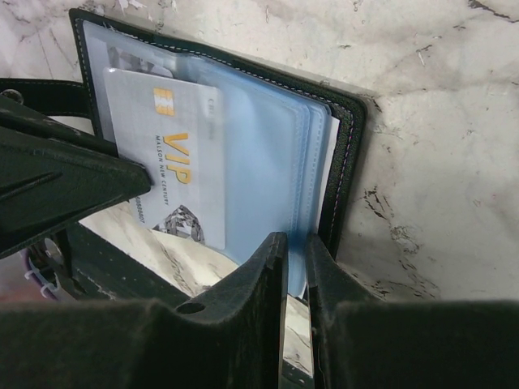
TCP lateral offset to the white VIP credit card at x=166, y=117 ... Left by 5.8 centimeters
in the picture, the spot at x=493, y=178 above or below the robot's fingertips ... Above
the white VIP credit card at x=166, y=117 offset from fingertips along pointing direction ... 4.6 centimeters
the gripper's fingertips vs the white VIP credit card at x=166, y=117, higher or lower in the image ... Lower
